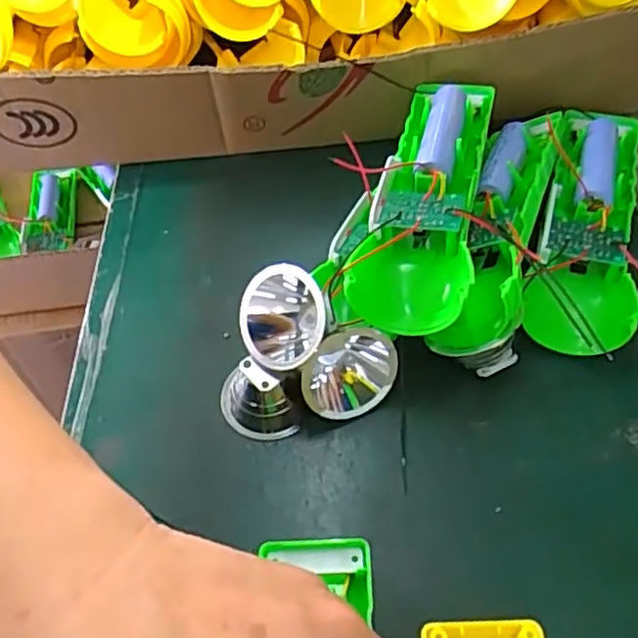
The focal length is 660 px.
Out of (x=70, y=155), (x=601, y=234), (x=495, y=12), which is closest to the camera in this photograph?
(x=601, y=234)

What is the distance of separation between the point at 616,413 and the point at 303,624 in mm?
193

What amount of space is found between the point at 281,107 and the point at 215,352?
0.486ft

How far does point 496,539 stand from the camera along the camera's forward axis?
267mm

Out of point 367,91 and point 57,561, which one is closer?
point 57,561

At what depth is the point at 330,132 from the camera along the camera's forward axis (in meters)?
0.398

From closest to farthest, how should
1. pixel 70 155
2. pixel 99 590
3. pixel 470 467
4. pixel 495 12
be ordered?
pixel 99 590
pixel 470 467
pixel 495 12
pixel 70 155

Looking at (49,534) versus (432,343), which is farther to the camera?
(432,343)

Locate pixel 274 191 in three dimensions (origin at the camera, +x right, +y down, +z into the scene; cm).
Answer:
(-2.6, -7.6, 39.3)

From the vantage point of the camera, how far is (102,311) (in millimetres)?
344

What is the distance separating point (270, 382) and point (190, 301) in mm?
84

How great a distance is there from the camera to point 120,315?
0.343m

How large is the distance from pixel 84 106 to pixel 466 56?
21.0 cm

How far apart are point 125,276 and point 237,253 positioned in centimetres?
6.2

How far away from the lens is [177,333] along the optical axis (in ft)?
1.104

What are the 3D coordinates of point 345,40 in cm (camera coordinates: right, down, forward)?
(1.6, -16.5, 39.4)

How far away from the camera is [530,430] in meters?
0.291

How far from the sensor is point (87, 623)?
0.144 metres

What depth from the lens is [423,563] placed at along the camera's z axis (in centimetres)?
26.5

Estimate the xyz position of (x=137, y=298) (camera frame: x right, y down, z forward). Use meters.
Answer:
(-0.095, -0.011, 0.349)

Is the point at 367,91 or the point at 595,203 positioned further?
the point at 367,91

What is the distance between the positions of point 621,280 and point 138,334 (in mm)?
237

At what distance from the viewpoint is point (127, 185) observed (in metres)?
0.400
